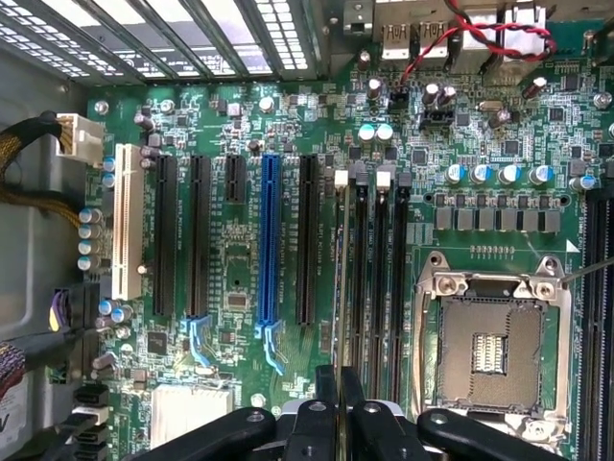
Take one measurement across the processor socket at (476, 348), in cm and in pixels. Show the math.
Actual size ≈ 7.8 cm
Edges: (412, 346), (569, 352)
Size in pixels = √((569 - 412)² + (352 - 346)²) = 157 px
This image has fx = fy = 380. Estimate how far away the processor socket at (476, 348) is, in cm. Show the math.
Depth = focal length × actual size / size in pixels = 380 × 7.8 / 157 = 18.9 cm
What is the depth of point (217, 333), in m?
0.215
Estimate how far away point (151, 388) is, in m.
0.221
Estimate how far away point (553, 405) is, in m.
0.190
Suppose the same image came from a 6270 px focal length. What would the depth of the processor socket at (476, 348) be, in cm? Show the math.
Depth = focal length × actual size / size in pixels = 6270 × 7.8 / 157 = 311.5 cm
